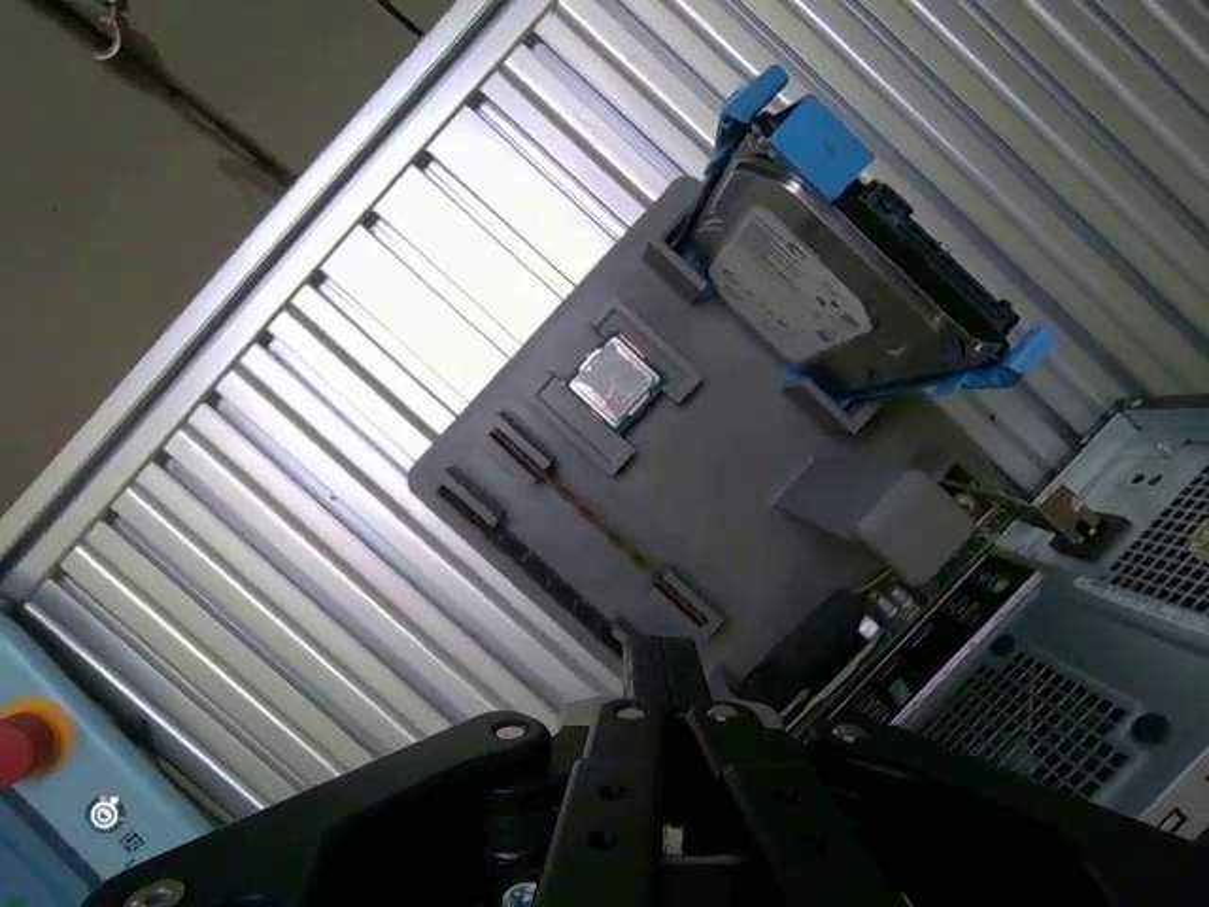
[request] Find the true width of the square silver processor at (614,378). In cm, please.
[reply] 3.5 cm
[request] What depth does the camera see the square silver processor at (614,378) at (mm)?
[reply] 352 mm
